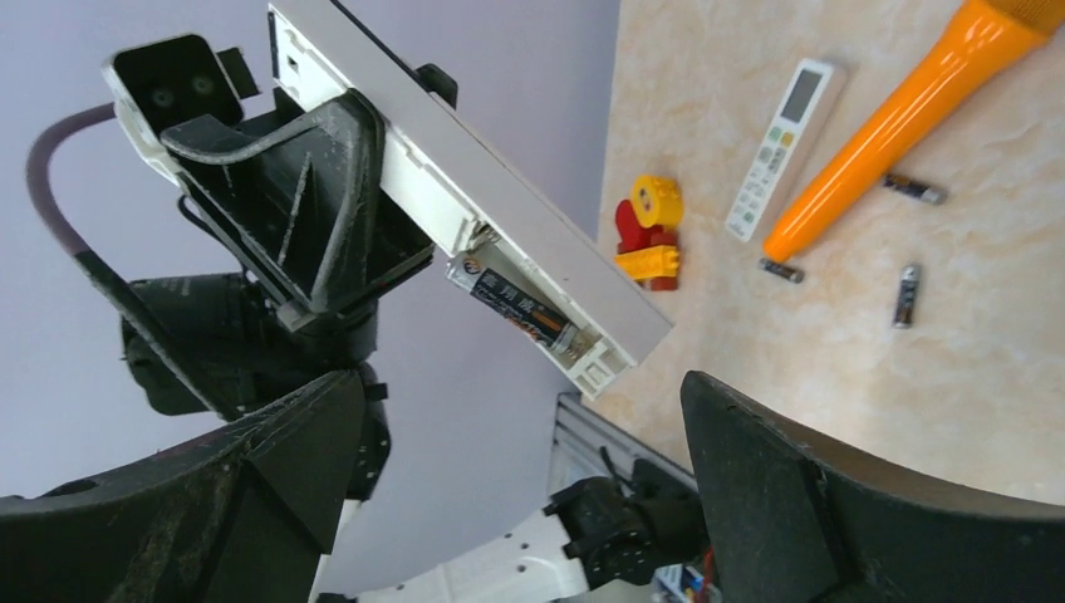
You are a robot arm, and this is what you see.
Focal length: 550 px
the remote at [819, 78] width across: 4 centimeters.
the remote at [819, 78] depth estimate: 41 centimeters.
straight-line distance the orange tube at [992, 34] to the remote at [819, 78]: 13 centimeters.
